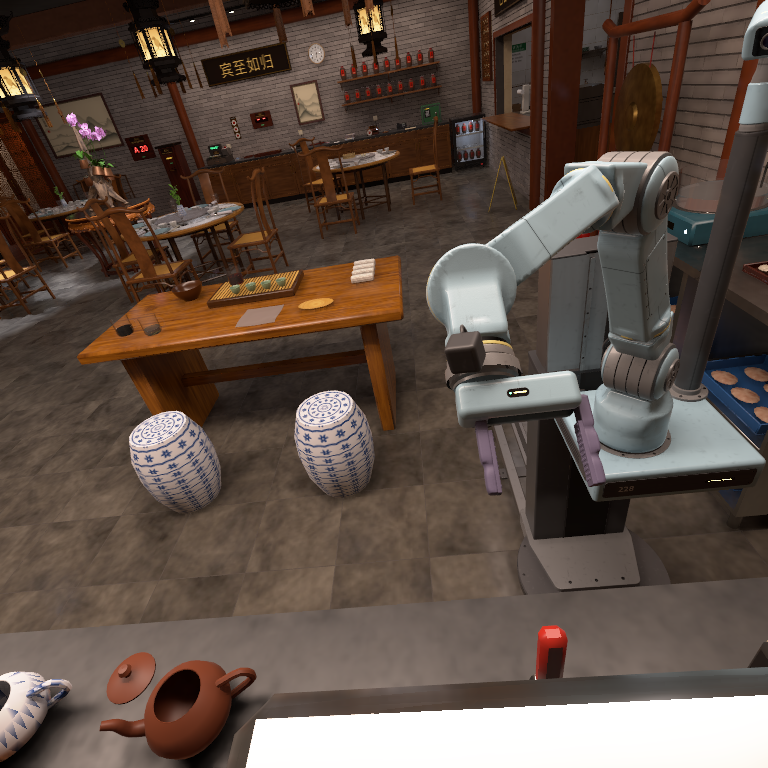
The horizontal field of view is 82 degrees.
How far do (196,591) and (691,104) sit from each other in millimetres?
3505

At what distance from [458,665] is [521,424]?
1759 millimetres

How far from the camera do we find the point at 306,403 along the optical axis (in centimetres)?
202.6

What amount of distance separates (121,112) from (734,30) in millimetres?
9954

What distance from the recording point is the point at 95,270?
671.7 cm

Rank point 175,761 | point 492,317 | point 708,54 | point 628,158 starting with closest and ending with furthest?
point 492,317, point 628,158, point 175,761, point 708,54

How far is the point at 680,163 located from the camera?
260.5cm

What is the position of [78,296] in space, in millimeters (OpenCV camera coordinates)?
(-3951, -1132, 5704)

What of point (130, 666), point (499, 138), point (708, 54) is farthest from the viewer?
point (499, 138)

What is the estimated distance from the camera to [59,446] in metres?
2.888

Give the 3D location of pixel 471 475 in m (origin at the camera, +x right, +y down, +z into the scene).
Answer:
(0.417, 0.436, 2.100)

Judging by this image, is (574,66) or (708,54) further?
(574,66)

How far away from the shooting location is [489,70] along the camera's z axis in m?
7.114

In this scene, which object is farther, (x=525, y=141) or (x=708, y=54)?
(x=525, y=141)

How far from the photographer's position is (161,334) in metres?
2.178

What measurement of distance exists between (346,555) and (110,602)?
3.312 ft

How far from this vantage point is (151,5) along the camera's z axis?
15.253 feet

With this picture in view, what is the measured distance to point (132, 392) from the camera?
333.2 centimetres

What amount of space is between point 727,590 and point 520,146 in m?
6.569

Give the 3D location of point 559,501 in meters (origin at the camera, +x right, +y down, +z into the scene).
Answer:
(0.542, 0.363, 1.363)

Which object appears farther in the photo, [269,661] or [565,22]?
[565,22]

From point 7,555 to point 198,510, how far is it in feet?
3.105

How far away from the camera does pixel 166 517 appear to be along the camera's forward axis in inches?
86.68
